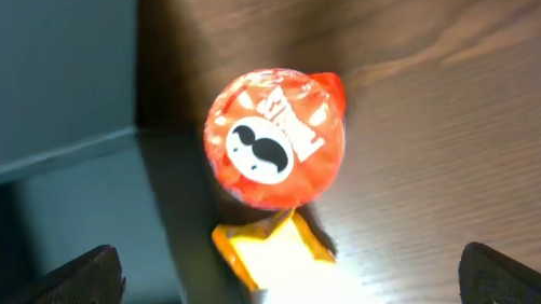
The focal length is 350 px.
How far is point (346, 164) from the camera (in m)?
0.269
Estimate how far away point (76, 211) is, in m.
0.314
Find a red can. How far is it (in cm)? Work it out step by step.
Pixel: (274, 139)
Opposite edges: (272, 209), (275, 69)
Span in the image = √((275 - 272)² + (209 - 69)²) = 140 px
Physical span ≈ 7.2 cm
Depth = focal length · physical span / span in the image = 350 · 7.2 / 140 = 18.0 cm
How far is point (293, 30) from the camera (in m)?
0.265
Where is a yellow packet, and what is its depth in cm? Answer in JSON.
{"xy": [266, 247], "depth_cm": 26.4}
